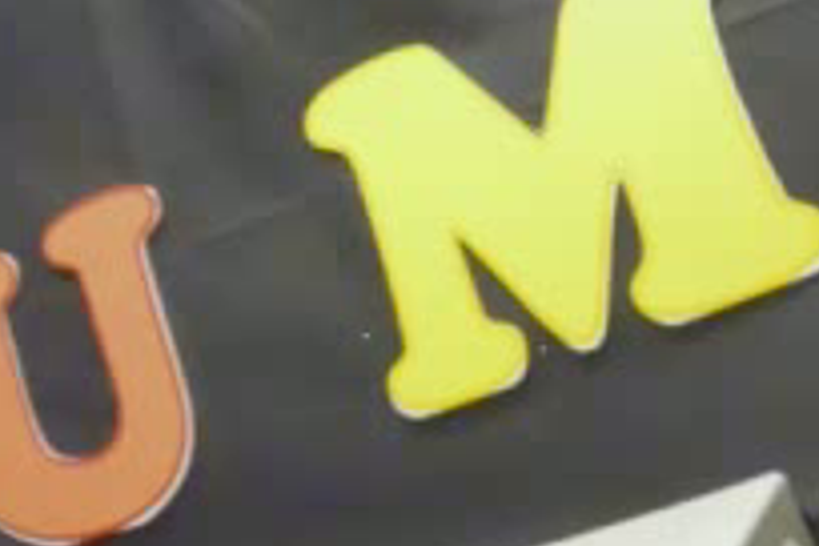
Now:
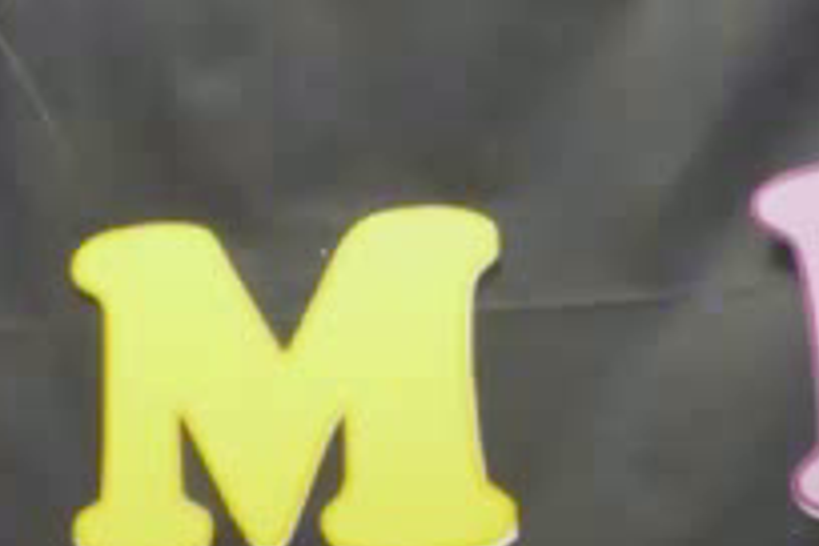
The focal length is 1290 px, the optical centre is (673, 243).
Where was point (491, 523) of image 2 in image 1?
[807, 241]
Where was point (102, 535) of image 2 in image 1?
[418, 387]
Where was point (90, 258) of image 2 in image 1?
[321, 117]
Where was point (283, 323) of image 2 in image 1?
[530, 109]
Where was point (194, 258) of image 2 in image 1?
[422, 78]
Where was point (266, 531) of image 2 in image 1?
[580, 326]
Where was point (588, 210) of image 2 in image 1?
out of view
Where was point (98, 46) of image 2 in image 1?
out of view
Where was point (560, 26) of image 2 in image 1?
out of view
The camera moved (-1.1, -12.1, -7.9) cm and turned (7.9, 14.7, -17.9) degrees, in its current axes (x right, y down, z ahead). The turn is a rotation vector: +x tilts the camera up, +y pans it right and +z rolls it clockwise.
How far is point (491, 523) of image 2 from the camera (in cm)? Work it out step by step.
Same point in image 1: (807, 241)
Lens distortion: too large to triangulate
Depth by eye ≈ 94.5 cm
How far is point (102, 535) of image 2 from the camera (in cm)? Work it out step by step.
Same point in image 1: (418, 387)
Lens distortion: too large to triangulate
Depth by eye ≈ 94.2 cm
